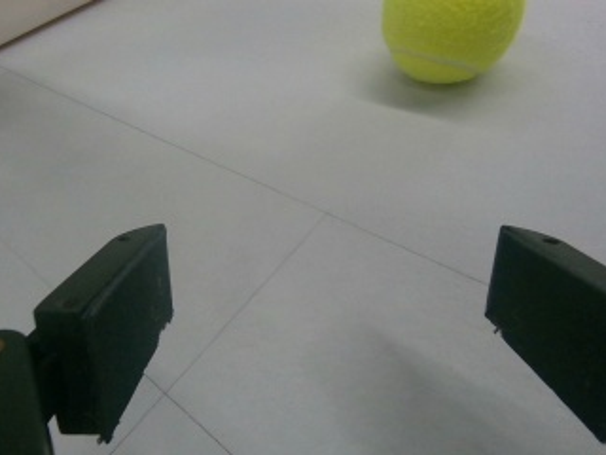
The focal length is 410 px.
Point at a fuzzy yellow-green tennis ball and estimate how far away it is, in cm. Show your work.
Pixel: (449, 36)
Edge pixels: (387, 41), (510, 41)
Apparent size = 510 - 387 = 123 px
Real size ≈ 5.7 cm
Distance from the camera = focal length · real size / apparent size = 410 · 5.7 / 123 = 19.0 cm
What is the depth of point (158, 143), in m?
0.23
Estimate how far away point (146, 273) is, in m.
0.08
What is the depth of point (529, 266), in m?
0.08
